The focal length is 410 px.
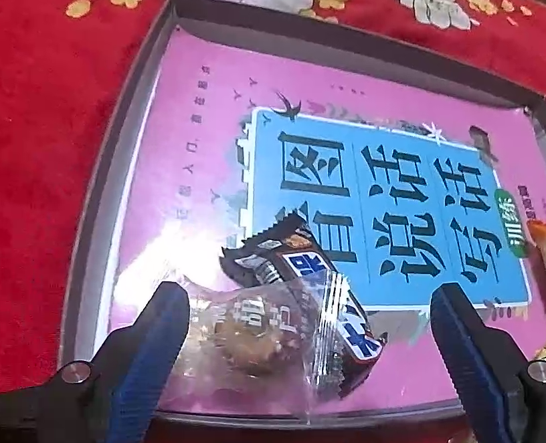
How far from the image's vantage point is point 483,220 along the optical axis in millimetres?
230

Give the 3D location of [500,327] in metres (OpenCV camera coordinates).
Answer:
(0.122, 0.061, 0.196)

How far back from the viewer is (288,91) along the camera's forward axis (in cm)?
24.2

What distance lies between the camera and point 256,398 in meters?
0.134

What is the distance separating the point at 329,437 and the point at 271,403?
3.9cm

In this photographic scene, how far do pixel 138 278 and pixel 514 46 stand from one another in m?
0.391

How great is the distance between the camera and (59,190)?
0.176 meters

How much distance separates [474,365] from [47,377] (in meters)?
0.147

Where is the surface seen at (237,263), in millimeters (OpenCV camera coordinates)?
(-15, 18, 176)

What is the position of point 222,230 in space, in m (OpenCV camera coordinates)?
(-0.023, 0.004, 0.189)

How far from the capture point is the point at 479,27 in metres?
0.322

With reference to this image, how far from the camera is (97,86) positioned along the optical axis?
0.685ft

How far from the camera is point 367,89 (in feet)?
0.853

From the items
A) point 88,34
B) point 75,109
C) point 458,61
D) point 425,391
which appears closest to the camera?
point 425,391

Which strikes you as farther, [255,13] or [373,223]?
[255,13]

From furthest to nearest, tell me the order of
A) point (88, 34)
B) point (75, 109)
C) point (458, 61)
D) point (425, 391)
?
point (458, 61), point (88, 34), point (75, 109), point (425, 391)

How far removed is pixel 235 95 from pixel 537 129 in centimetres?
24.2

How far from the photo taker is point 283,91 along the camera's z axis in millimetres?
241

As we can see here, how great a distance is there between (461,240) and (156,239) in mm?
163

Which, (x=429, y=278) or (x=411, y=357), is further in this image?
(x=429, y=278)

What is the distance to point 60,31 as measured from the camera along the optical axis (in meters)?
0.220

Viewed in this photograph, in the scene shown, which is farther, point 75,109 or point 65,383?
point 75,109

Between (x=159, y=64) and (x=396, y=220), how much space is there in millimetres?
159
